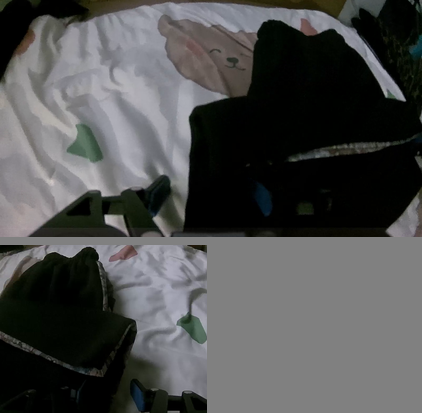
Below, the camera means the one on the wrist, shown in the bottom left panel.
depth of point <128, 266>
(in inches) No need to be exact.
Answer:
12 in.
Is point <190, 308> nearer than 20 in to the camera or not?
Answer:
Yes.
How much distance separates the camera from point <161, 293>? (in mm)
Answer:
236 mm.
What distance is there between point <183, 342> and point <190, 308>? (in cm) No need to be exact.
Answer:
6 cm.
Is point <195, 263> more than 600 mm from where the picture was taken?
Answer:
No.
